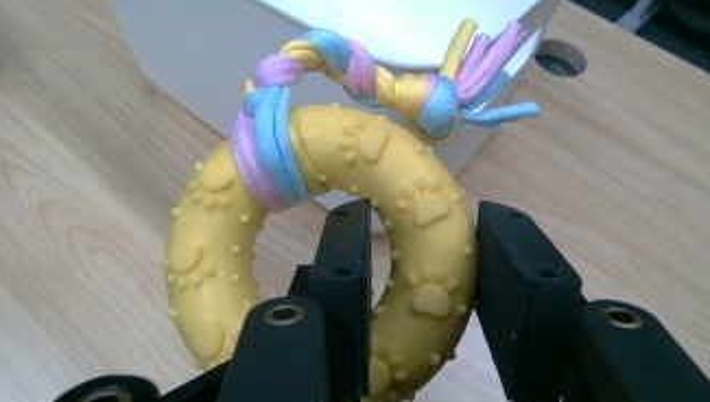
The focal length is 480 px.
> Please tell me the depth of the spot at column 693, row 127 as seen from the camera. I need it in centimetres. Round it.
37
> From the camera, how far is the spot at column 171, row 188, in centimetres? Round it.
32
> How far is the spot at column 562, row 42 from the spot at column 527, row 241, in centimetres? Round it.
41
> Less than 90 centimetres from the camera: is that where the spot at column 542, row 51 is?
Yes
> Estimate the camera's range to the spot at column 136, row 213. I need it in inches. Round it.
12
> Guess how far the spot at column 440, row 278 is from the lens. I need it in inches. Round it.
4
